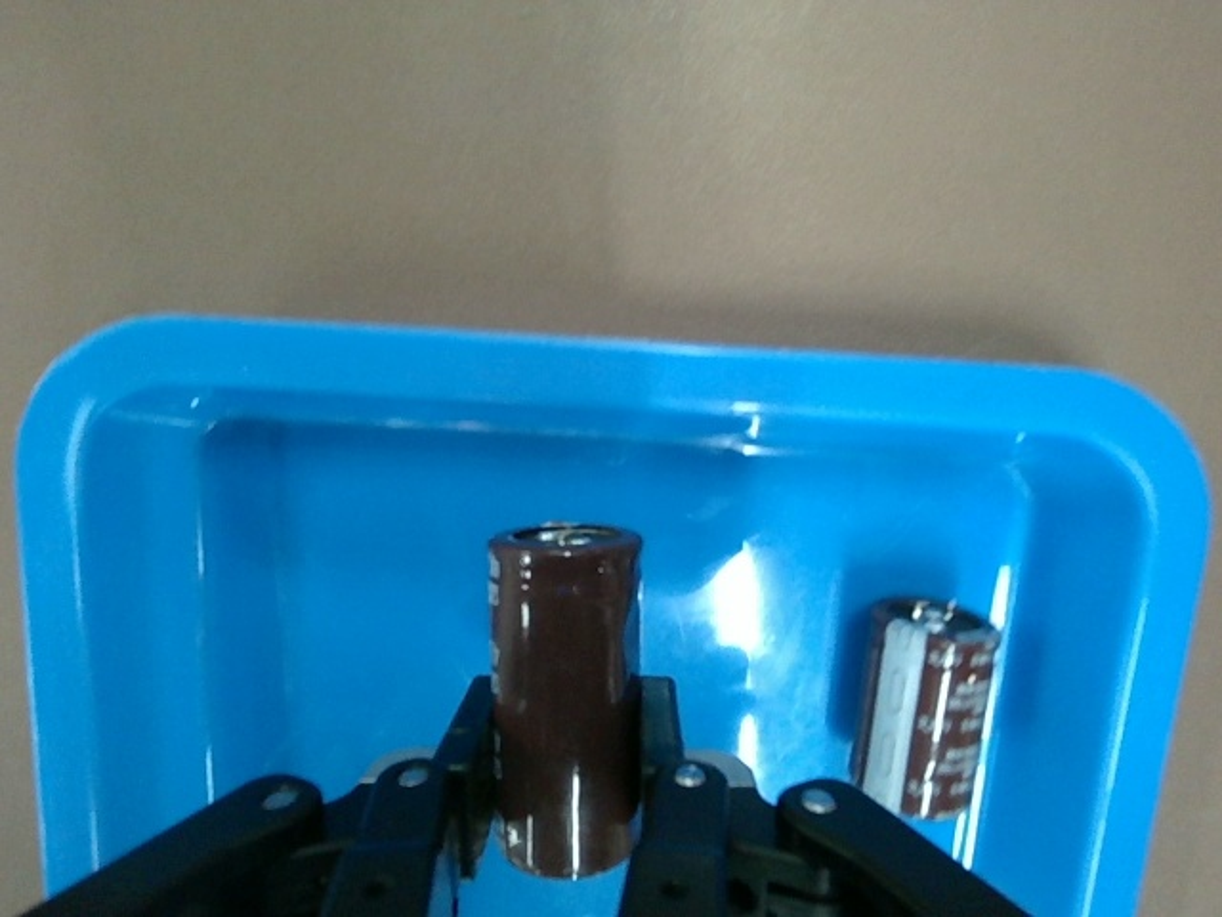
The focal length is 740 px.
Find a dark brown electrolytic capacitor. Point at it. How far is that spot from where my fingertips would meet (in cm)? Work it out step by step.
Where the fingertips would meet: pixel (570, 746), depth ≈ 16.4 cm
Dark brown electrolytic capacitor: pixel (562, 591), depth ≈ 12.6 cm
Forward = object depth - fingertip depth = 12.6 - 16.4 = -3.8 cm
Right of the fingertips ≈ 0.1 cm
Down from the fingertips ≈ -4.1 cm
Straight-line distance = sqrt(forward^2 + right^2 + down^2) = sqrt((-3.8)^2 + 0.1^2 + (-4.1)^2) = 5.6 cm
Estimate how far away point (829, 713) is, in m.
0.199
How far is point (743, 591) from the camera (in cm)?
19.3
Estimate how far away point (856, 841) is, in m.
0.100
